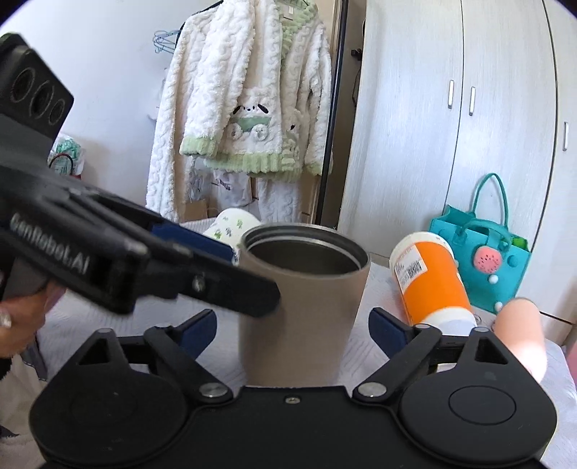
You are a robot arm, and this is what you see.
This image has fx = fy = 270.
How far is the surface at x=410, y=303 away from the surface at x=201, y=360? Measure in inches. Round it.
The distance is about 8 in.
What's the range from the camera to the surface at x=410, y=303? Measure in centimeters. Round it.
About 23 cm.
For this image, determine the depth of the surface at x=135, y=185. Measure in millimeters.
1223 mm, roughly.
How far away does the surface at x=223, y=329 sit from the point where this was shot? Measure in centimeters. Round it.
22 cm, roughly.
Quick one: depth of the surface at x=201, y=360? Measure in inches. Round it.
That's 7 in.
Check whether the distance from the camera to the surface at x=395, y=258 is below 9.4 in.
No.
